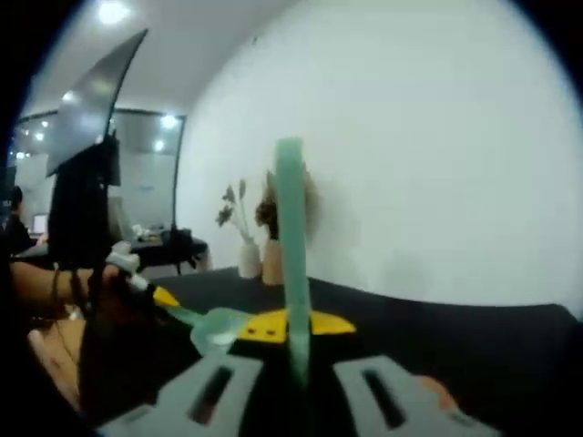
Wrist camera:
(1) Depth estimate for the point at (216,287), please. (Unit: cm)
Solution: It's roughly 50.2 cm from the lens.
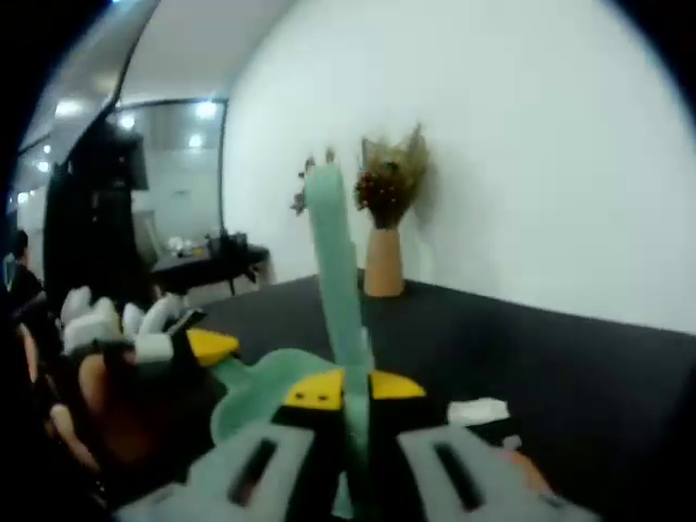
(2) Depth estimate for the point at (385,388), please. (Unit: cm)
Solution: It's roughly 9.1 cm from the lens.
